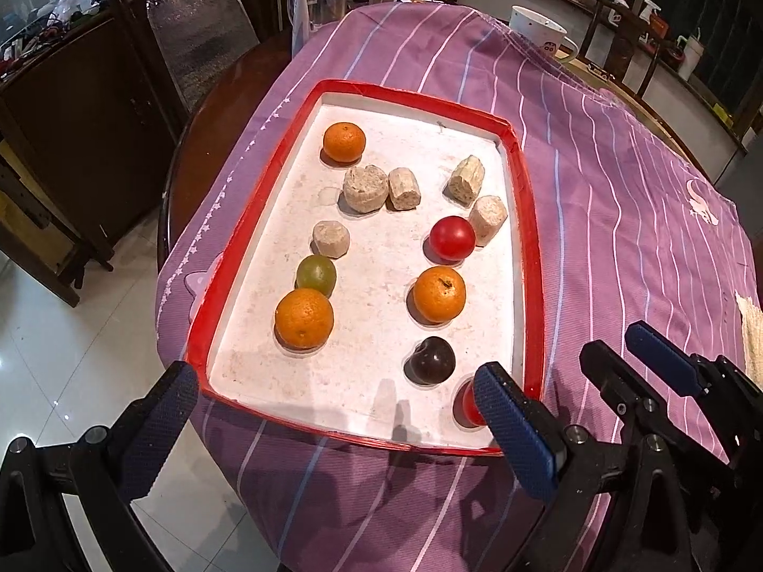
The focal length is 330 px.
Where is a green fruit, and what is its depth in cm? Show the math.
Pixel: (315, 271)
Endpoints: (297, 267), (336, 279)
Span in the image = sqrt((336 - 297)^2 + (279 - 267)^2) = 41 px
Physical span: about 2.5 cm
Distance from the camera = focal length * physical span / span in the image = 330 * 2.5 / 41 = 20.1 cm
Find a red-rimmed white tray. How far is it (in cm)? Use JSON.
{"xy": [351, 391], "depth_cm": 18.6}
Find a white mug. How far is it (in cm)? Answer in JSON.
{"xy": [528, 22], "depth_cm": 33.7}
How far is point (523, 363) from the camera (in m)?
0.183
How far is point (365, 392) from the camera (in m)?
0.186
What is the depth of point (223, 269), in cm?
19.8
